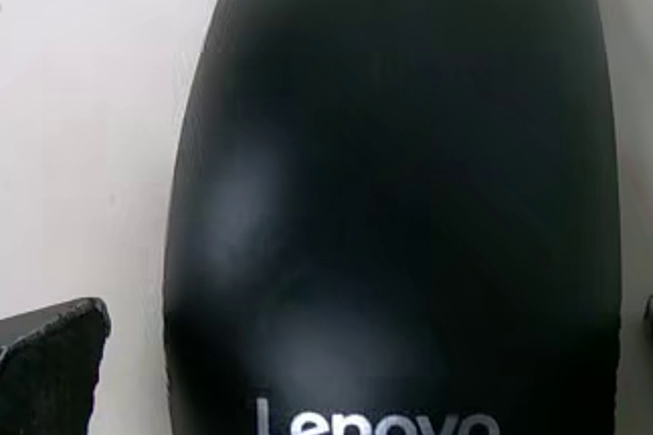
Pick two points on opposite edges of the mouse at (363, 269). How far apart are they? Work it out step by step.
Physical size ≈ 5.4 cm
Edges: (164, 269), (619, 269)
Apparent size = 619 − 164 = 455 px
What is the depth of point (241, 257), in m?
0.092
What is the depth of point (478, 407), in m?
0.081
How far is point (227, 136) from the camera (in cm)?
10.1
